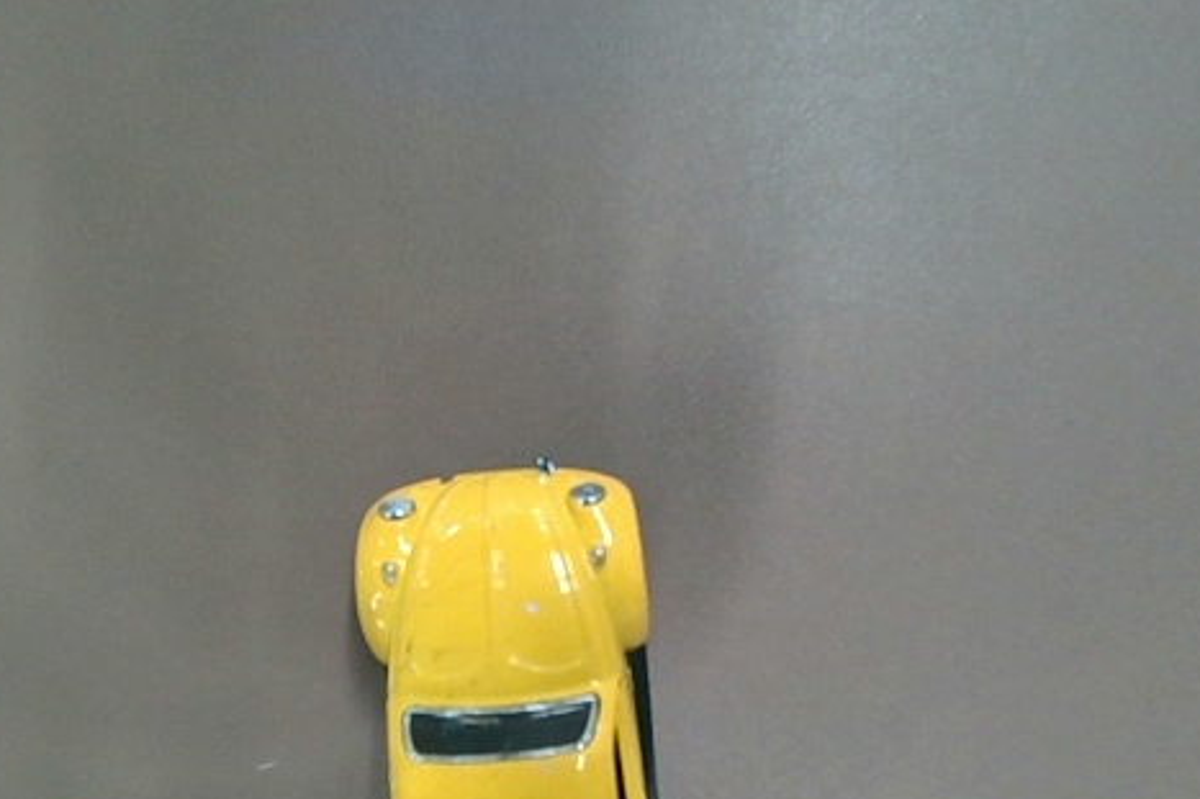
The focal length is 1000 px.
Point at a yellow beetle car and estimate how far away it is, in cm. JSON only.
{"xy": [504, 597], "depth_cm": 14.8}
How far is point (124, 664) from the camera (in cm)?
19.1
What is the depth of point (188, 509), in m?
0.189
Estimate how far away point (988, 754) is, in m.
0.193
